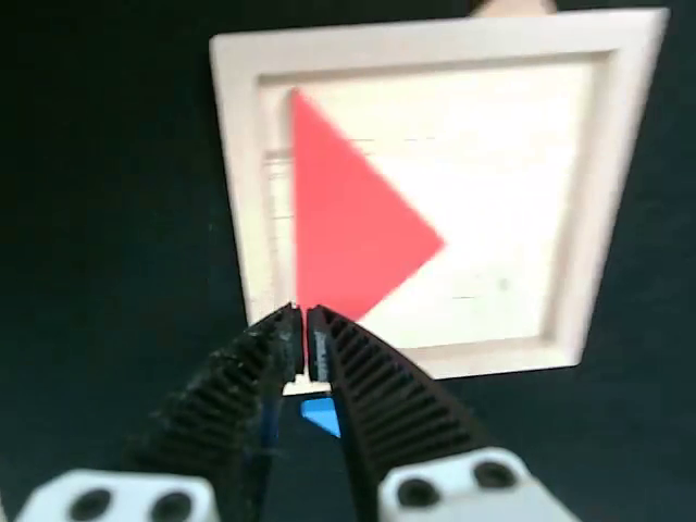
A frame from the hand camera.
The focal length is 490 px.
For this image, is the camera closer to the tray at (x=614, y=196) or not, when compared with pixel (x=368, y=345)? (yes/no)

no

Judging from the image, how far is the tray at (x=614, y=196) from pixel (x=116, y=470)? No need to be exact.

That's roughly 0.17 m.

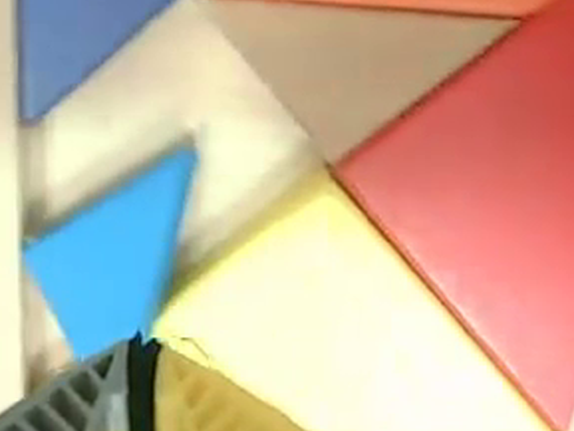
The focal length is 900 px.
Judging from the image, how far is the small blue triangle at (x=112, y=253) from pixel (x=322, y=98)? No need to be exact.

That's roughly 0.04 m.

